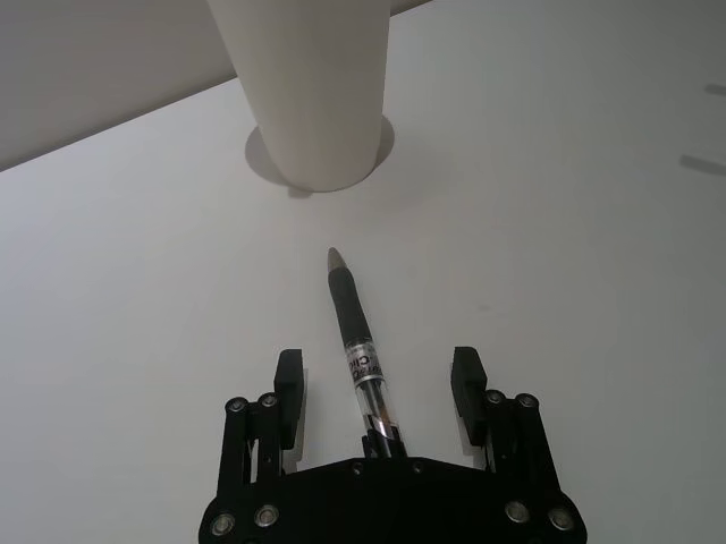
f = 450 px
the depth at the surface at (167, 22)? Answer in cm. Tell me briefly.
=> Maybe 29.4 cm.
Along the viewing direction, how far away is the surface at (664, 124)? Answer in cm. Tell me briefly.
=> Estimated at 27.0 cm.
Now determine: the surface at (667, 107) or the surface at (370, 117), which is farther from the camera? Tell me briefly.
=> Farther: the surface at (667, 107)
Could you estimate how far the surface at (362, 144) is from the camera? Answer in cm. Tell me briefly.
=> Roughly 23.1 cm.
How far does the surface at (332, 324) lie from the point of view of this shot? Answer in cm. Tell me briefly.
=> Approximately 19.6 cm.
